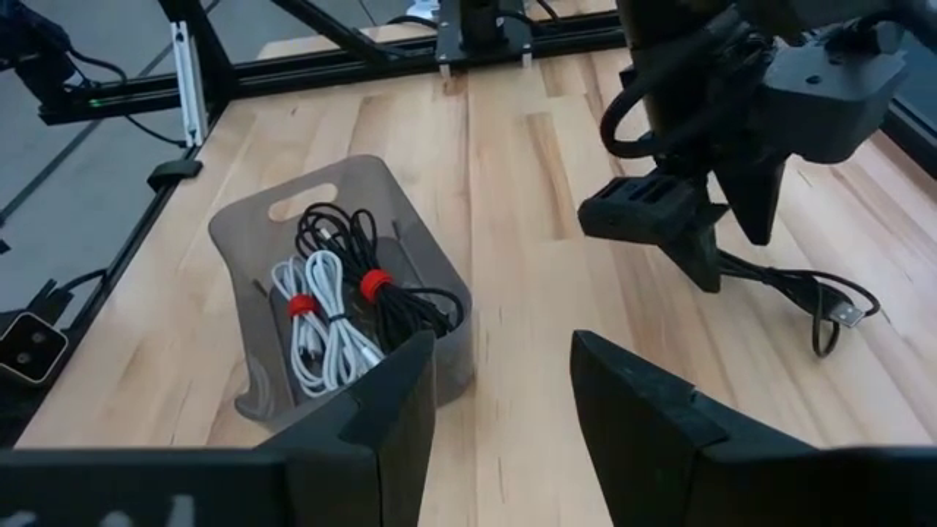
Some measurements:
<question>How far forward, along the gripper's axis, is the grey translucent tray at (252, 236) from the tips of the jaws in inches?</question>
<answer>10.2</answer>
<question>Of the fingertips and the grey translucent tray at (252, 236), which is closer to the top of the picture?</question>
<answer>the grey translucent tray at (252, 236)</answer>
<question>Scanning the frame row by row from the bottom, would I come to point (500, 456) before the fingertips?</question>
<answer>yes</answer>
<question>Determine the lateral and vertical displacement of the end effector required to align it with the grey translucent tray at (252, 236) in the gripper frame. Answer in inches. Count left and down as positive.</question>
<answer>(7.0, 2.0)</answer>
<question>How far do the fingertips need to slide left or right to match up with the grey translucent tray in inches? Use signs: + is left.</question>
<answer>7.0</answer>
